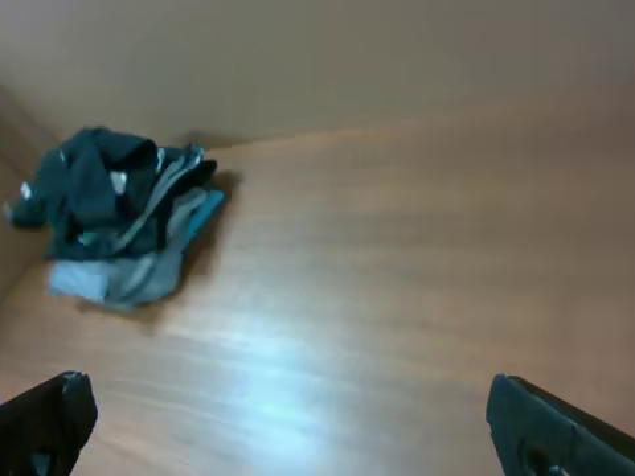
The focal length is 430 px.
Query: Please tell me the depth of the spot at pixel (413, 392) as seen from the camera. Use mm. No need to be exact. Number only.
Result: 408
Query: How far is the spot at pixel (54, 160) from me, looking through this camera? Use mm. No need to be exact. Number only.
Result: 633
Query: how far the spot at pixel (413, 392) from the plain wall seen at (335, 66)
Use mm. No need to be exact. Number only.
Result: 430
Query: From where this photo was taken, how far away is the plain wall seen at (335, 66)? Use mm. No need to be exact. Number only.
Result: 595
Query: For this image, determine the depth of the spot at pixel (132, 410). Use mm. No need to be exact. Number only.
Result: 534
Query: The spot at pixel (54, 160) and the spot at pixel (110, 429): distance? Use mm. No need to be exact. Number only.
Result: 403
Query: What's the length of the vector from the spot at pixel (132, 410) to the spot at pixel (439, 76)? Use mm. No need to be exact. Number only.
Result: 586
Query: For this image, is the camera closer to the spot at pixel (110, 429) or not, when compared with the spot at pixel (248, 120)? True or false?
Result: True.
